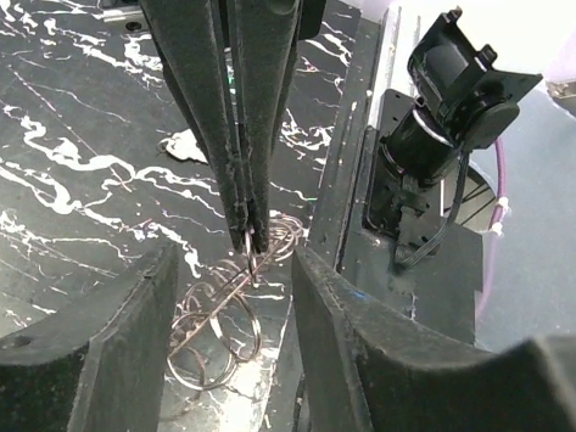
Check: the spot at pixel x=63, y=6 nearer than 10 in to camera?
no

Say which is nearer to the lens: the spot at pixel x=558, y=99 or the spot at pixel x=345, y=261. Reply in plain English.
The spot at pixel x=345, y=261, I think.

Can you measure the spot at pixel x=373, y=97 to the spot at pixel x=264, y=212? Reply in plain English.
Roughly 16.4 in in a straight line.

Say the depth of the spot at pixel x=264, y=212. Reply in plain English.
It's roughly 5.9 in from the lens.

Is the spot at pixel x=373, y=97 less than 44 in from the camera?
yes

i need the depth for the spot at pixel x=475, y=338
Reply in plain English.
The camera is 15.5 in from the spot at pixel x=475, y=338.

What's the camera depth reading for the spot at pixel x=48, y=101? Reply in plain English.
It's roughly 14.5 in from the lens.

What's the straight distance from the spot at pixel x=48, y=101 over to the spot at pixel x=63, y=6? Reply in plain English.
~5.2 in

